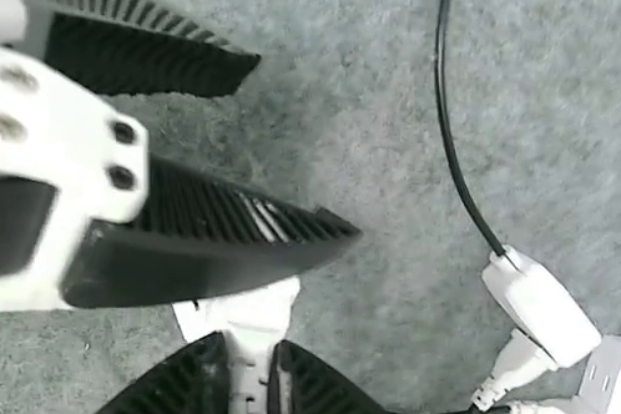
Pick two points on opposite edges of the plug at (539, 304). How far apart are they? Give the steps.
Real size ≈ 5.7 cm
Edges: (490, 255), (587, 353)
Size in pixels = √((587 − 490)² + (353 − 255)²) = 138 px
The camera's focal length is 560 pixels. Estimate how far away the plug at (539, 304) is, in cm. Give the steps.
Distance from the camera = focal length × real size / size in pixels = 560 × 5.7 / 138 = 23.1 cm
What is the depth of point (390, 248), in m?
0.24
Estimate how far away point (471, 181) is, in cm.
24.1
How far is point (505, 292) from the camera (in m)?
0.23
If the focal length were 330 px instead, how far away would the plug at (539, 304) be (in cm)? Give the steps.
Distance from the camera = focal length × real size / size in pixels = 330 × 5.7 / 138 = 13.6 cm
